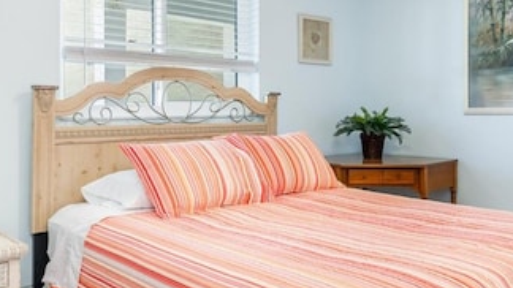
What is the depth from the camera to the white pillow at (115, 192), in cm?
263.7
